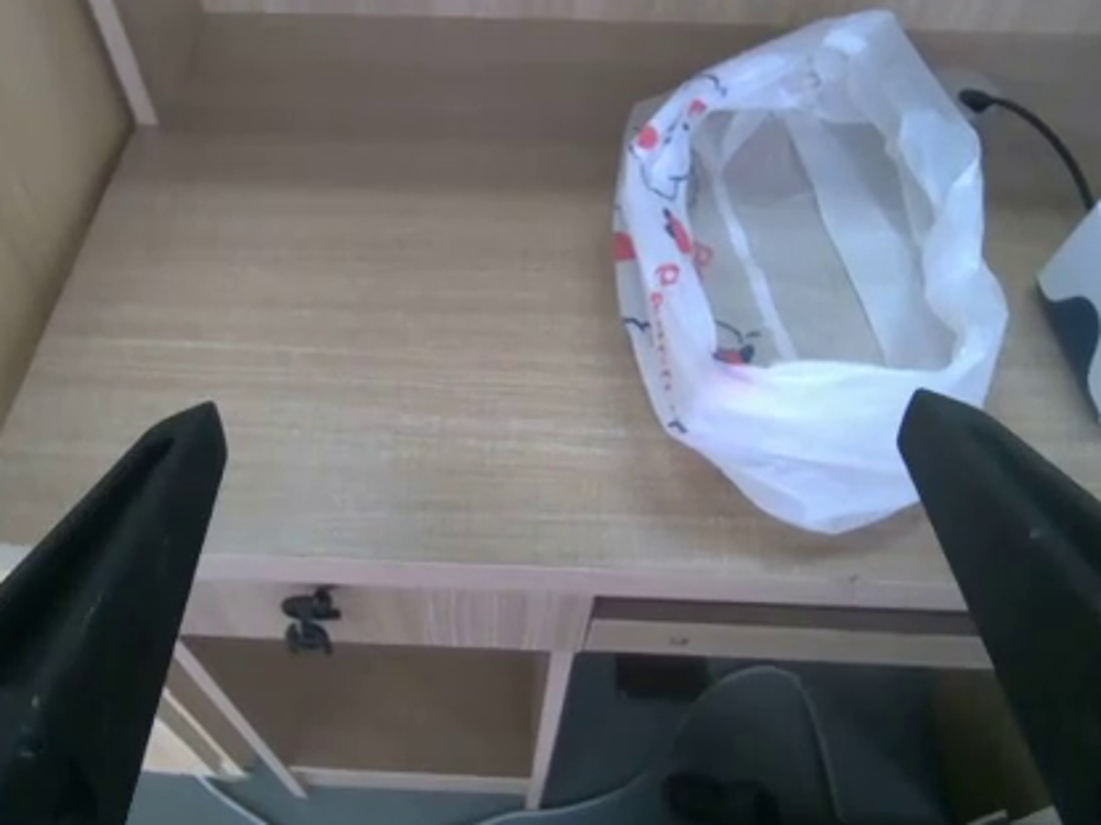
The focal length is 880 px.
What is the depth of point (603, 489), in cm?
45.0
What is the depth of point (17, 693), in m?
0.079
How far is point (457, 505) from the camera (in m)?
0.444
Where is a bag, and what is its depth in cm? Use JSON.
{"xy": [810, 293], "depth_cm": 52.6}
